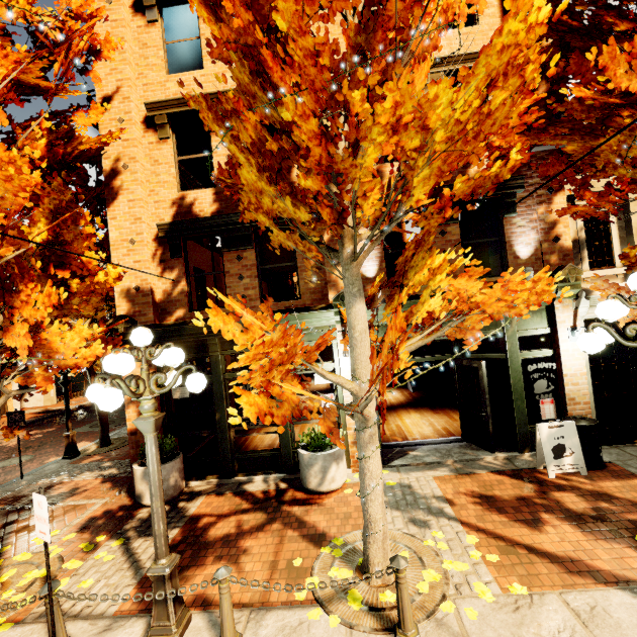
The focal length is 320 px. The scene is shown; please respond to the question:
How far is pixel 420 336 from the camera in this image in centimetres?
444

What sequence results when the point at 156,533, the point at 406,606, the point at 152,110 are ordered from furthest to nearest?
the point at 152,110, the point at 156,533, the point at 406,606

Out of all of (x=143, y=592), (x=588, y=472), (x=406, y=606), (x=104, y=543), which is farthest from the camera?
(x=588, y=472)

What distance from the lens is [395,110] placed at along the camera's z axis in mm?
2813

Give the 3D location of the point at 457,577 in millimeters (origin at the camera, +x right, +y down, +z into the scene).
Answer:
(1831, 3412, 4225)

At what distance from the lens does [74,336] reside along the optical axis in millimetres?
5181

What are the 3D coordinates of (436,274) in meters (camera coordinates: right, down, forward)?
(1.47, -0.55, 4.03)

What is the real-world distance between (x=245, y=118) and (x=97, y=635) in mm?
6272

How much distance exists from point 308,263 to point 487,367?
932 centimetres

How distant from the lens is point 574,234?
7819mm

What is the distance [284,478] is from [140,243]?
262 inches

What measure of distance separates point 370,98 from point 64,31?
7.75m

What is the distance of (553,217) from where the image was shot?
7443 millimetres

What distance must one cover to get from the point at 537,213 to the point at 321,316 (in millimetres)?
5556

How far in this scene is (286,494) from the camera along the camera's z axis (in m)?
6.93

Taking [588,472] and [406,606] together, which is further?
[588,472]

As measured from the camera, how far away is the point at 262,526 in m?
5.90

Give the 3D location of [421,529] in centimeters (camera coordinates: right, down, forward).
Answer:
(169, 346, 528)

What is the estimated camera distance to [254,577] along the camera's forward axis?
4.66 m

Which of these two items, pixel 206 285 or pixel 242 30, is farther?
pixel 206 285

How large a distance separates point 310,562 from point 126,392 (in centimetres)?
369

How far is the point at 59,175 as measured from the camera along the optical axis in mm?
6608
